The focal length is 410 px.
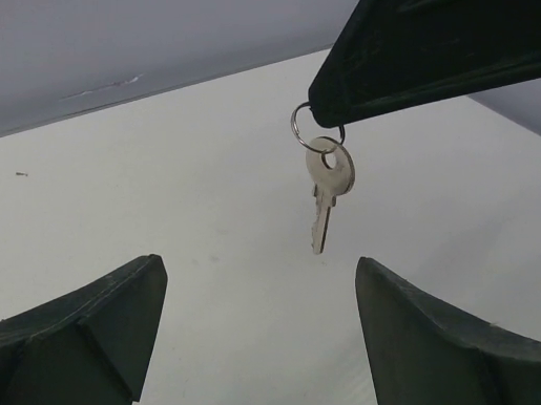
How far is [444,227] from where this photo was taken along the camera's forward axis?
40.4cm

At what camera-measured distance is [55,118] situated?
479 millimetres

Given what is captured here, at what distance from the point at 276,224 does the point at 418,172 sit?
18.7cm

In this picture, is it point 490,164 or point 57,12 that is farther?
point 490,164

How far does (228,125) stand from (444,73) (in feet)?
1.324

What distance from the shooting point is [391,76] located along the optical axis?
11.2 centimetres

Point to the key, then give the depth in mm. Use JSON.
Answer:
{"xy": [327, 188], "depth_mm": 130}

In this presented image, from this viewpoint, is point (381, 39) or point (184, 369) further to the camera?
point (184, 369)

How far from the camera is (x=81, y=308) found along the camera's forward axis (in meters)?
0.092

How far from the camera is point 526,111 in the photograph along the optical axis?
24.13 inches

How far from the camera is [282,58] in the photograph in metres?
0.659

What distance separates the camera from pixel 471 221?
1.356ft

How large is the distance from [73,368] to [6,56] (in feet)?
1.527

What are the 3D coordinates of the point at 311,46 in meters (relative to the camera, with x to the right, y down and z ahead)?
(0.069, -0.262, 0.701)

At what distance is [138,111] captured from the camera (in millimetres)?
496

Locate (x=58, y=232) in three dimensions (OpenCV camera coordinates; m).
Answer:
(-0.184, 0.026, 0.353)

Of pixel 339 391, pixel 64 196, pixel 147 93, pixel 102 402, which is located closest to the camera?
pixel 102 402

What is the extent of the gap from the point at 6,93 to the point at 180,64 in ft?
0.710
